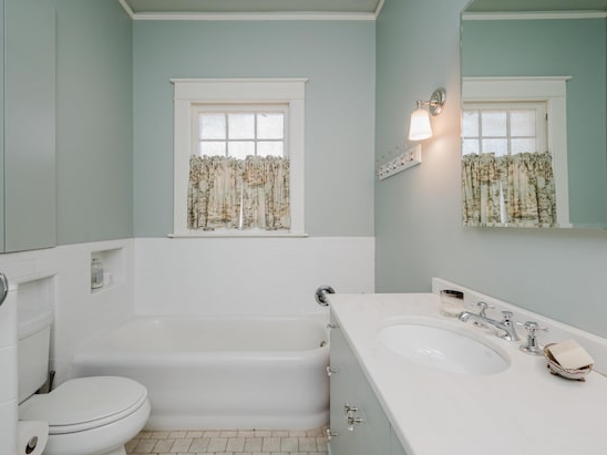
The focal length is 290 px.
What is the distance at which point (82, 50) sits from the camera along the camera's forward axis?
1736 mm

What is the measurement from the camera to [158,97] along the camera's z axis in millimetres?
2360

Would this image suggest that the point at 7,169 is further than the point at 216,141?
No

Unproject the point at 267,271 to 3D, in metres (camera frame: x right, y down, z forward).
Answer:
(-0.30, 0.37, 2.41)

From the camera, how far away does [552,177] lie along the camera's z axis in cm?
86

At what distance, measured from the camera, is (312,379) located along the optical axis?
166 centimetres

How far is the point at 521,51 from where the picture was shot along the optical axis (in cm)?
95

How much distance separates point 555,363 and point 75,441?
1.59 meters

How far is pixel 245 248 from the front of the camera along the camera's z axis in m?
2.39

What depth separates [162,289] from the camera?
236 centimetres

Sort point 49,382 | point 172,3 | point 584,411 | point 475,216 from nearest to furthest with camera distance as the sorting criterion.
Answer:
point 584,411 → point 475,216 → point 49,382 → point 172,3

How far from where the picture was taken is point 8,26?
1.23m

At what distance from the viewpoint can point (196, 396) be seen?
164 cm

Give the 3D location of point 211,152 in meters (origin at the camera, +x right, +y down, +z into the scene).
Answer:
(-0.79, -0.64, 2.46)

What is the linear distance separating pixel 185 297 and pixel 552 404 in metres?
2.32

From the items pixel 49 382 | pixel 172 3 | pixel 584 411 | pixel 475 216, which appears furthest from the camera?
pixel 172 3

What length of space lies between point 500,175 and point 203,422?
193 centimetres

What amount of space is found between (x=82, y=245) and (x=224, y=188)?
1036 millimetres

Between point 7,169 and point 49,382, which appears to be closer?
point 7,169

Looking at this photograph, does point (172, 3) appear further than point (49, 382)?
Yes

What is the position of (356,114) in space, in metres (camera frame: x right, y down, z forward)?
(0.43, -0.94, 2.45)

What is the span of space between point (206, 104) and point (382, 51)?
1469 millimetres

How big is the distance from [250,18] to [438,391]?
9.13ft
